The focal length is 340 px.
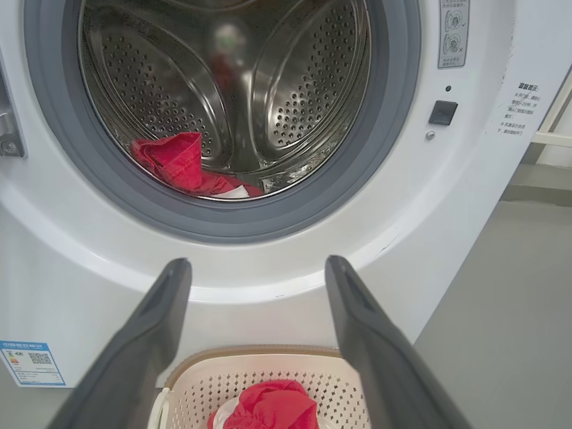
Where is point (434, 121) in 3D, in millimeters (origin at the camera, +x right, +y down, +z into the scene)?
(130, -81, 313)

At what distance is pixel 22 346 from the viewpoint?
38.4 centimetres

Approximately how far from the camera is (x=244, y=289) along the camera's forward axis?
0.410 metres

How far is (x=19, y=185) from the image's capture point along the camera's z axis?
0.971ft

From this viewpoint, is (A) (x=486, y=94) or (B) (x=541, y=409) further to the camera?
(B) (x=541, y=409)

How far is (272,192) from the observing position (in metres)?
0.386

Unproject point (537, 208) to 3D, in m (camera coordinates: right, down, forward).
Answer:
(0.940, -0.020, 1.328)

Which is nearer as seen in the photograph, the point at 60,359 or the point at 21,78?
the point at 21,78

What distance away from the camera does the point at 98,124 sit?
0.308 metres

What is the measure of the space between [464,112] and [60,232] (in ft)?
1.304

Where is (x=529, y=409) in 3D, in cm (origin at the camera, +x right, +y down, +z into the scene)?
(44.0, 35.3, 61.0)

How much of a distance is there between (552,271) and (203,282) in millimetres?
1097

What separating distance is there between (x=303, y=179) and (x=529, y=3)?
236 millimetres

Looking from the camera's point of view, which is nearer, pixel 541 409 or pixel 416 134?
pixel 416 134

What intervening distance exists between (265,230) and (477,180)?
0.707ft

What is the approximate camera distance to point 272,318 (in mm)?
431

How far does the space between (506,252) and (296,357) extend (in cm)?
90.7

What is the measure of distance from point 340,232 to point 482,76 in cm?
18.8

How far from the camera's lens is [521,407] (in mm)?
611

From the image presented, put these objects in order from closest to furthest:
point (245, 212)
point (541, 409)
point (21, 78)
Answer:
point (21, 78) < point (245, 212) < point (541, 409)

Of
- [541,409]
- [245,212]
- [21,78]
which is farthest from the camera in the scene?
[541,409]

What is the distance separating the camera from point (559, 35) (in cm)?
27.3

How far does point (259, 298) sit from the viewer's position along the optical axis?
413 millimetres
